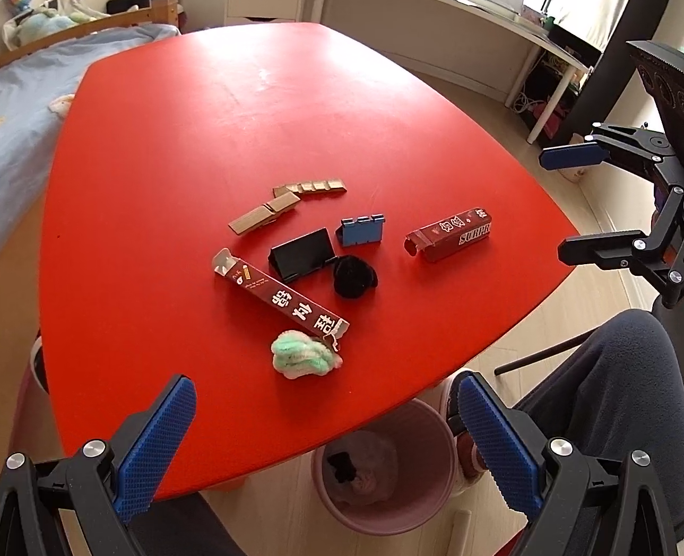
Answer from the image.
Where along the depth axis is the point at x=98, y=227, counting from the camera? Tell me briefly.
Approximately 205 mm.

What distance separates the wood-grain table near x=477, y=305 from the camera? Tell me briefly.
No wood-grain table in view, so I can't say.

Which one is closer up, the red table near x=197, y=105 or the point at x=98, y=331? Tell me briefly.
It's the point at x=98, y=331.

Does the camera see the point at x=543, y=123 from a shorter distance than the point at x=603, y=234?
No

